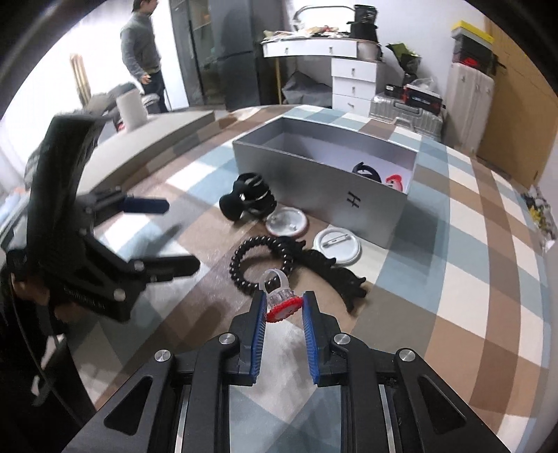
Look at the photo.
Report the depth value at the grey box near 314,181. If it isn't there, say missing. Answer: ~7.3 inches.
